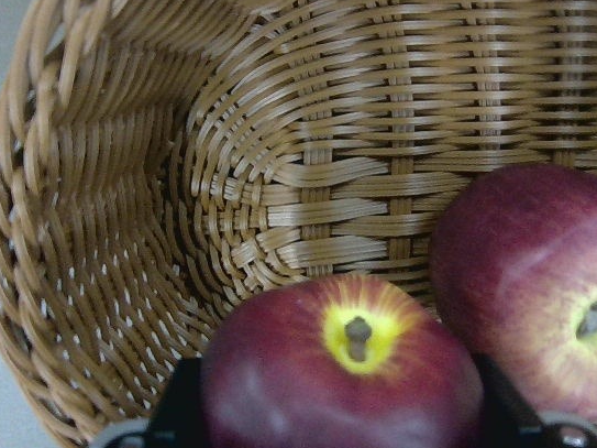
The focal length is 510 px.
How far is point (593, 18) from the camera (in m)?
0.189
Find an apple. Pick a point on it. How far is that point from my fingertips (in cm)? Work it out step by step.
Where the fingertips would meet: pixel (331, 375), depth: about 16.0 cm
Apple: pixel (333, 364), depth: about 12.2 cm
Ahead = object depth - fingertip depth = 12.2 - 16.0 = -3.8 cm
Right of the fingertips: about -0.2 cm
Down from the fingertips: about -1.6 cm
Distance = sqrt(ahead^2 + right^2 + down^2) = sqrt((-3.8)^2 + (-0.2)^2 + (-1.6)^2) = 4.1 cm
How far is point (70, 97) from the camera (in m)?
0.130
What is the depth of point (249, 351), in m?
0.128
